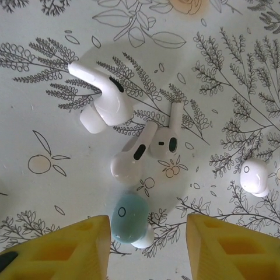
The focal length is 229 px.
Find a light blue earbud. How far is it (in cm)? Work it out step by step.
Pixel: (129, 218)
Endpoints: (132, 193), (132, 244)
Size in pixels = 244 - 193 = 51 px
Physical size ≈ 2.2 cm
Depth = focal length * physical size / size in pixels = 229 * 2.2 / 51 = 9.9 cm
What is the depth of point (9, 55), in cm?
8.6
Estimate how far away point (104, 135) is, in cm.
10.4
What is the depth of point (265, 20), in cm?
15.3
